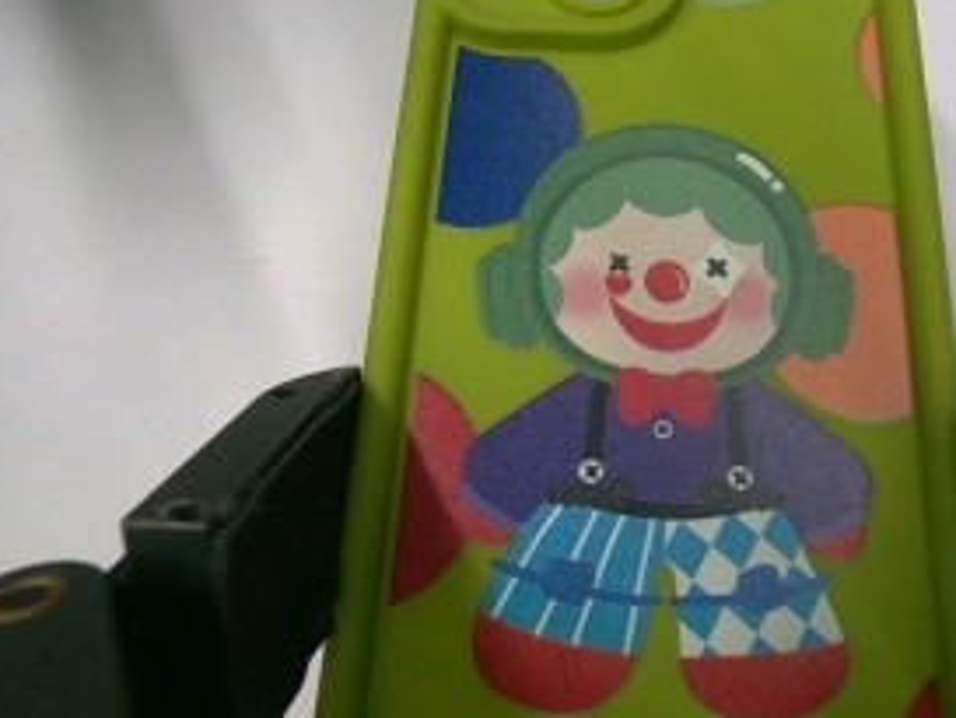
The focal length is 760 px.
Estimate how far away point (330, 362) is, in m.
0.15
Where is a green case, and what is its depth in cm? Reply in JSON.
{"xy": [663, 590], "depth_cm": 7.8}
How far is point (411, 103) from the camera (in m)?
0.09
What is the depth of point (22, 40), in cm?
16.9
